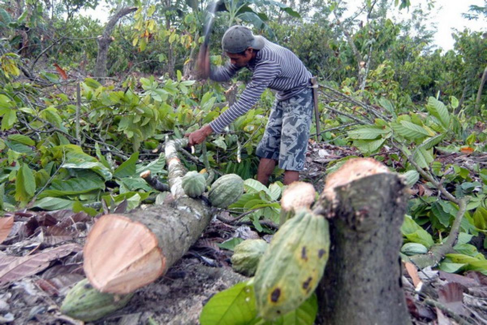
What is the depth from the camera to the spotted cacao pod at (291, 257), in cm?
66.3
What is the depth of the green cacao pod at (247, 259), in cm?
102.5
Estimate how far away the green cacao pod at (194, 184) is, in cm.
142.7
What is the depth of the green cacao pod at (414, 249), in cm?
155.1
